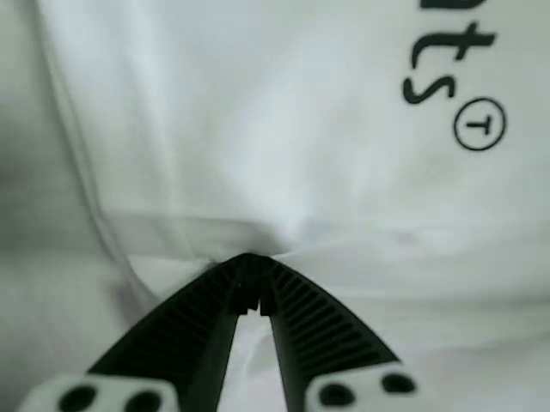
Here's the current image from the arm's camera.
The depth of the white shirt at pixel (x=259, y=129) is 12 centimetres.
The actual distance between pixel (x=314, y=192) and the white shirt at pixel (x=259, y=129) is close to 3 centimetres.
The z-distance from the camera to pixel (x=381, y=360) is 9 centimetres.
The distance from the camera to pixel (x=153, y=70) is 11 centimetres.
The camera sees pixel (x=64, y=294) at a depth of 14 centimetres.
The estimated distance from pixel (x=531, y=104) to pixel (x=241, y=184) is 10 centimetres.
By my estimate, pixel (x=464, y=233) is 14 centimetres from the camera.
The camera is separated from pixel (x=241, y=184) by 13 centimetres.
